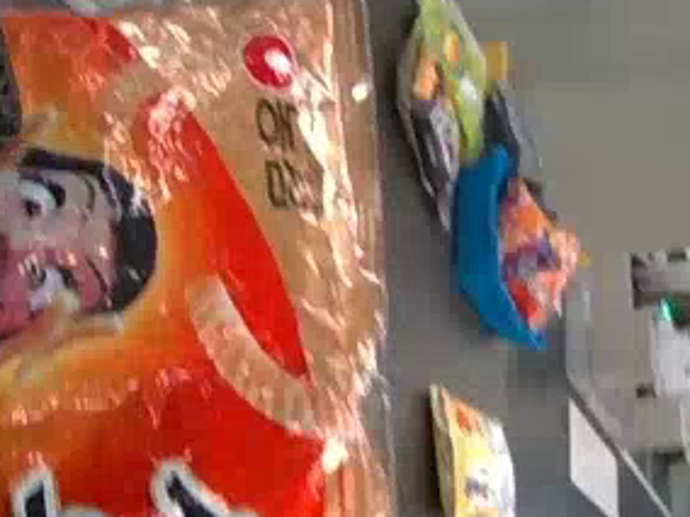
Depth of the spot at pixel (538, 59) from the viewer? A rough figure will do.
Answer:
168 cm
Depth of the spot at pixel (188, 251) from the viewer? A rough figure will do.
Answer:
20 cm
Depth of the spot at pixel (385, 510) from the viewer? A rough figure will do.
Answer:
22 cm
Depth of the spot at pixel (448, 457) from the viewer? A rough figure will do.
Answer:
121 cm
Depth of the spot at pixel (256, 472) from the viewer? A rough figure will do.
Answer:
20 cm
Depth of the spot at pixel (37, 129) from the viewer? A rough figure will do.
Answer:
20 cm
